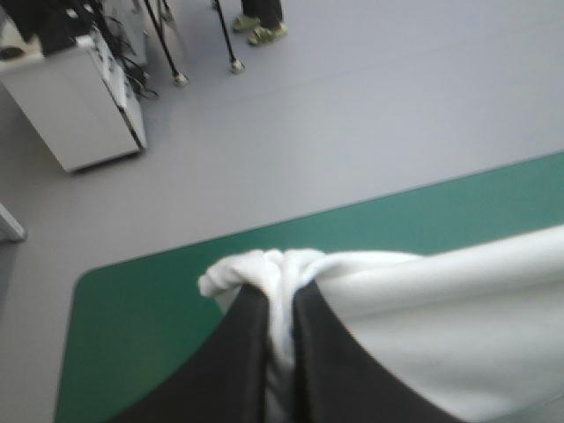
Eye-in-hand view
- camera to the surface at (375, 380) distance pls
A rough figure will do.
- The depth is 3 in.
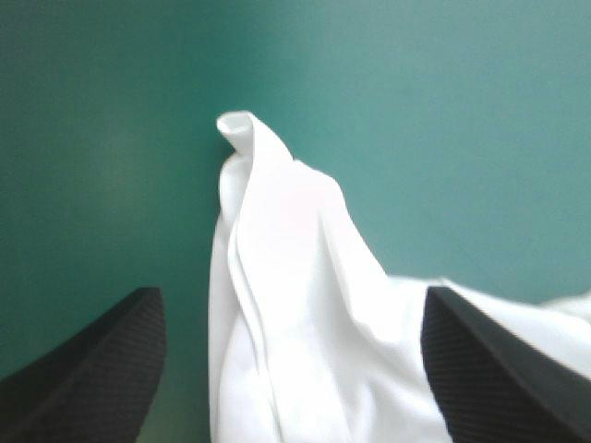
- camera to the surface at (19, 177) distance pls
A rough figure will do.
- The depth is 9 in.
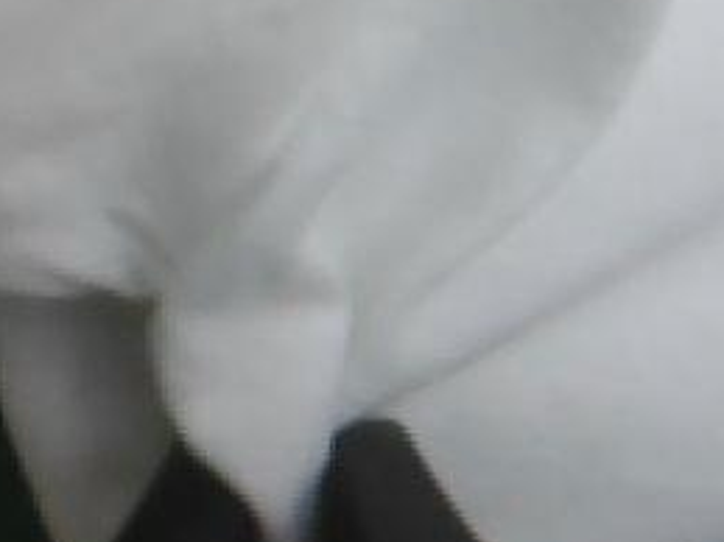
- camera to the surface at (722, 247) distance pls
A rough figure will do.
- The depth is 5 in.
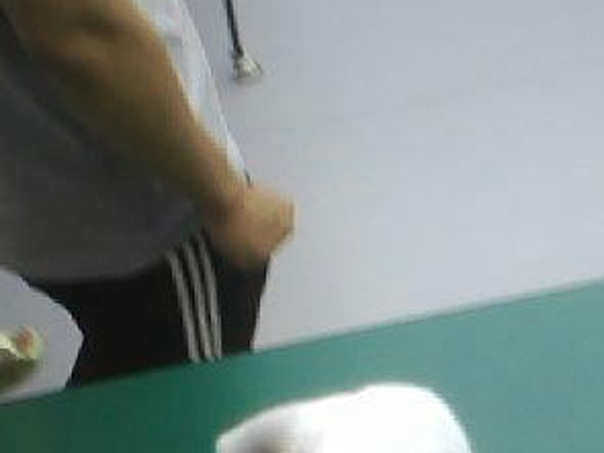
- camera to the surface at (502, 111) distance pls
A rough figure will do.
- The depth is 106 in.
